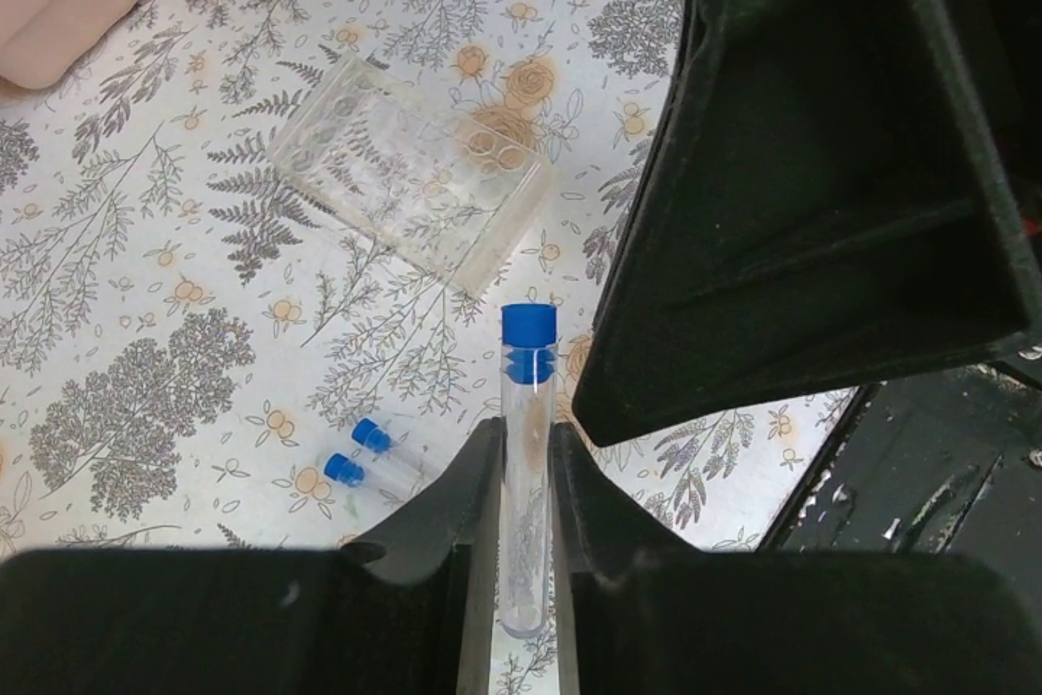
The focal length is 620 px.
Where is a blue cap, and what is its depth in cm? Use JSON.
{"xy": [528, 319], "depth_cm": 13.6}
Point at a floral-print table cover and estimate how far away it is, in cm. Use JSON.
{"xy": [171, 326], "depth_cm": 34.2}
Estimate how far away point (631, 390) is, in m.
0.124
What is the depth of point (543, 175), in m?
0.347
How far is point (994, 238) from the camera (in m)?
0.084
